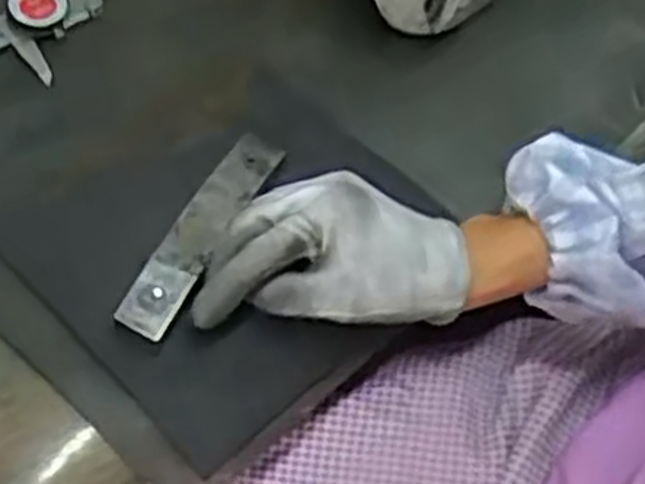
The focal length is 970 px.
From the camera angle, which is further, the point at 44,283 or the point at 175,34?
the point at 175,34

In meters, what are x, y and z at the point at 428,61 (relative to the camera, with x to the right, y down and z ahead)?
(0.065, -0.116, 0.662)

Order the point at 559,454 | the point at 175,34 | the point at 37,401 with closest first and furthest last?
the point at 37,401
the point at 559,454
the point at 175,34

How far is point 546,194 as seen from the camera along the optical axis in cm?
49.0

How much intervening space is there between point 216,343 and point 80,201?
0.113m

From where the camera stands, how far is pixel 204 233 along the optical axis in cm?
49.0

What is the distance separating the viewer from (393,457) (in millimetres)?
552

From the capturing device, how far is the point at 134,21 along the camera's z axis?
1.970ft

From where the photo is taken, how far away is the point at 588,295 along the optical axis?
19.41 inches

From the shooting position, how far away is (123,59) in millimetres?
571

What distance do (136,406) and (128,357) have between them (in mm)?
25

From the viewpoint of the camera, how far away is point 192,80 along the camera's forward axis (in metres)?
0.583

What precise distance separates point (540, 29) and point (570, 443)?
300mm

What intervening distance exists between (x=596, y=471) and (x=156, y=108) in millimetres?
306

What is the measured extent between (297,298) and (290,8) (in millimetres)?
240

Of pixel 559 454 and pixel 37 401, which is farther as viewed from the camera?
pixel 559 454

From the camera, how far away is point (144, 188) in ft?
1.781

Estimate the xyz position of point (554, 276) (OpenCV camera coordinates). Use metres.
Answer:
(0.108, 0.017, 0.496)

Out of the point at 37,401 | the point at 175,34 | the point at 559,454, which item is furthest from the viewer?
the point at 175,34

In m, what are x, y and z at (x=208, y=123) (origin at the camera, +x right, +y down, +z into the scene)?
(-0.069, -0.071, 0.582)

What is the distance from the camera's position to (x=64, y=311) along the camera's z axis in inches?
18.90

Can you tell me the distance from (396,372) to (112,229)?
18.3cm
